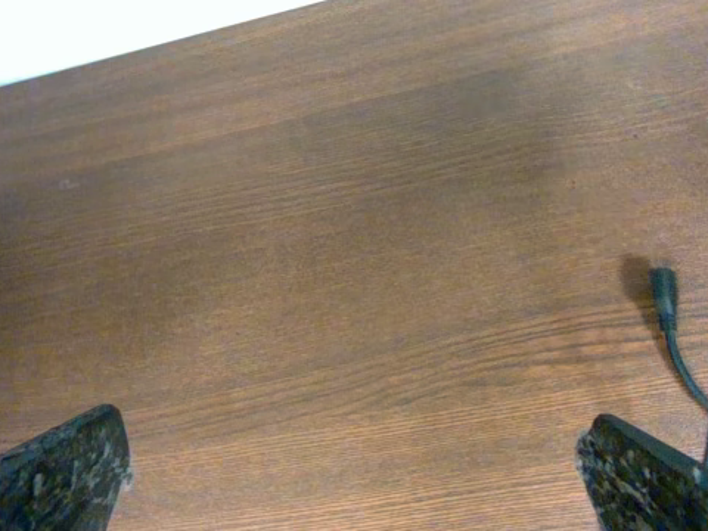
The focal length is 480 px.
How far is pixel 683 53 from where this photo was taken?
0.401 m

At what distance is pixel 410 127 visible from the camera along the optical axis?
1.393 ft

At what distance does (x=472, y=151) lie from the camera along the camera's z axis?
0.403 m

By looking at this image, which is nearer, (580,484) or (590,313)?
(580,484)

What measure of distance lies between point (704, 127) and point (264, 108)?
38.0cm

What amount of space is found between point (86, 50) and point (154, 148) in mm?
168

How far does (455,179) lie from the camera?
1.298ft

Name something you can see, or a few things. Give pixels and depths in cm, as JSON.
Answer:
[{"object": "small plug", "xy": [660, 285], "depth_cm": 32.5}]

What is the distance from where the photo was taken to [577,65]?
417mm

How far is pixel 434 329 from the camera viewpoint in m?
0.351

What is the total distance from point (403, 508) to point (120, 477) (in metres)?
0.257

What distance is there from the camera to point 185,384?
37.1 centimetres

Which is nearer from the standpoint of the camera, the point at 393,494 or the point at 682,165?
the point at 393,494

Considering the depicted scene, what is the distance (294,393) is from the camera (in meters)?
0.352

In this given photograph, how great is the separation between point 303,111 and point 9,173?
1.031 feet

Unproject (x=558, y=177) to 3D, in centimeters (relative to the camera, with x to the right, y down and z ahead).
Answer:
(16.4, -7.0, 37.9)

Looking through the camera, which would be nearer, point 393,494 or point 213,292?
point 393,494

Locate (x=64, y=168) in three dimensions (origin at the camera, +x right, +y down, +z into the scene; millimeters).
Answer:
(-291, -97, 485)
